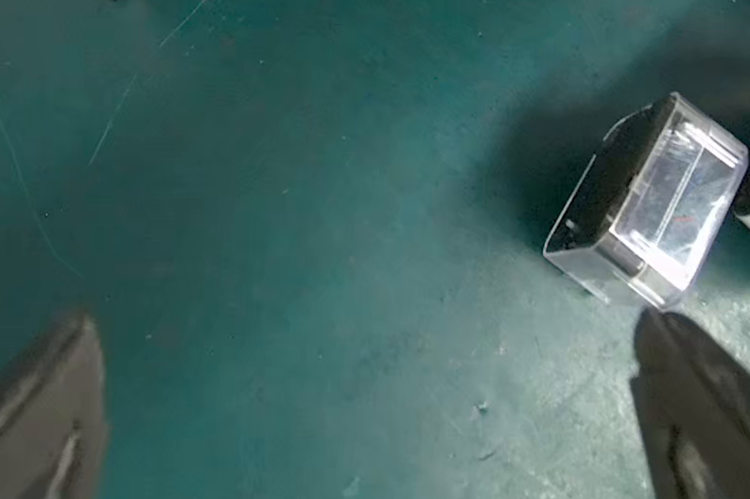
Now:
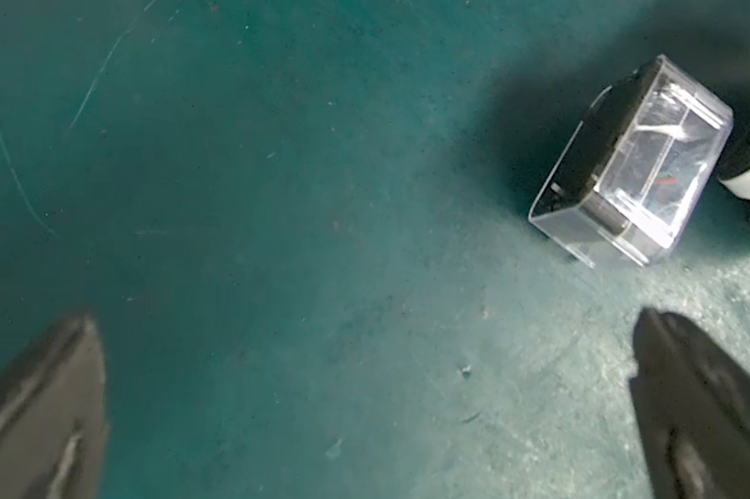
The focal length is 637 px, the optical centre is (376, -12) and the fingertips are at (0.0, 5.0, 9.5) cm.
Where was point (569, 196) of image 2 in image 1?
[584, 235]
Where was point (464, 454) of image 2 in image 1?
[481, 492]
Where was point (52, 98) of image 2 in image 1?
[70, 132]
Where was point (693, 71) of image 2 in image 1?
[708, 107]
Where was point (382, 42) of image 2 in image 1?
[396, 74]
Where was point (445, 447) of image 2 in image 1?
[462, 485]
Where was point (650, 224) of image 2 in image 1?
[665, 265]
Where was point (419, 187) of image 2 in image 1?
[434, 221]
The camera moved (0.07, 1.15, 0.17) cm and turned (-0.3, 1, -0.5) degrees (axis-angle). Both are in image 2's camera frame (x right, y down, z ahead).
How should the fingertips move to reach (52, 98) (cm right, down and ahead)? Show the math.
Match in image 1: (70, 132)
Lens distortion: small
Without the rotation = (70, 132) rotated by (0.3, -1, 0.5) degrees = (55, 127)
Shift in y = 127 - 98 = 29 px
Pixels from centre = 127 - (-12) = 139 px
Depth = (focal length * move down - pixels from centre * move ahead) / shift = (637 * 1.15 - 139 * 0.17) / 29 = (732.55 - 23.63) / 29 = 708.92 / 29 = 24.4 cm
Right of the camera ≈ -12.4 cm
Down from the camera ≈ 4.0 cm
Offset = (right, down, depth) - fingertips = (-12.4, 4.0, 24.4) - (0.0, 5.0, 9.5) = (-12.4, -1.0, 14.9) cm
Is that point where the fingertips would close? no
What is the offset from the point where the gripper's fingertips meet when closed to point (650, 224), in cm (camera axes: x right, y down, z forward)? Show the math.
Match in image 1: (665, 265)
Lens distortion: small
Without the rotation = (665, 265) rotated by (0.3, -1, 0.5) degrees = (649, 261)
Shift in y = 261 - 224 = 37 px
Pixels from centre = 261 - (-12) = 273 px
Depth = (focal length * move down - pixels from centre * move ahead) / shift = (637 * 1.15 - 273 * 0.17) / 37 = (732.55 - 46.41) / 37 = 686.14 / 37 = 18.5 cm
Right of the camera ≈ 8.0 cm
Down from the camera ≈ 6.5 cm
Offset = (right, down, depth) - fingertips = (8.0, 6.5, 18.5) - (0.0, 5.0, 9.5) = (8.0, 1.5, 9.0) cm
Is that point where the fingertips would close? no
